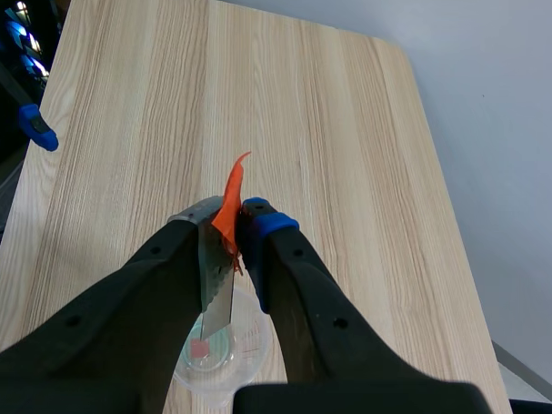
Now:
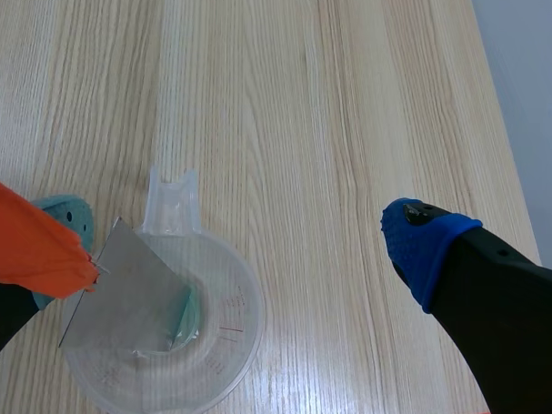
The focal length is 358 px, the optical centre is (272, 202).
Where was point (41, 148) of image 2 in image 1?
[128, 233]
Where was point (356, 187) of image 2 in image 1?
[336, 255]
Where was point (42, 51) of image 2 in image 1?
[128, 169]
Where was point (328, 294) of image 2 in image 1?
hidden
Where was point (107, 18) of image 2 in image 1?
[168, 145]
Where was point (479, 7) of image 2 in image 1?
[437, 109]
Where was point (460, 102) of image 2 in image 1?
[416, 189]
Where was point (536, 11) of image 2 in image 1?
[478, 114]
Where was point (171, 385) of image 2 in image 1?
[210, 392]
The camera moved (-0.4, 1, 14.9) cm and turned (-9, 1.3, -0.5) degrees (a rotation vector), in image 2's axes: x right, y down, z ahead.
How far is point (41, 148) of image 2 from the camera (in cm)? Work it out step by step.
Match in image 1: (128, 233)
Lens distortion: small
Without the rotation = (128, 233) rotated by (9, -1.3, 0.5) degrees = (119, 175)
Shift in x = 119 − 41 = 78 px
Pixels from centre = 119 − 272 = -153 px
Depth = (focal length × move right − pixels from centre × move ahead) / shift = (358 × (-0.4) − (-153) × 14.9) / 78 = (-143.2 − (-2279.7)) / 78 = 2136.5 / 78 = 27.4 cm
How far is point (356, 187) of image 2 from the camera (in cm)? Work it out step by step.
Match in image 1: (336, 255)
Lens distortion: small
Without the rotation = (336, 255) rotated by (9, -1.3, 0.5) degrees = (327, 199)
Shift in x = 327 − 356 = -29 px
Pixels from centre = 327 − 272 = 55 px
Depth = (focal length × move right − pixels from centre × move ahead) / shift = (358 × (-0.4) − 55 × 14.9) / (-29) = (-143.2 − 819.5) / (-29) = -962.7 / (-29) = 33.2 cm
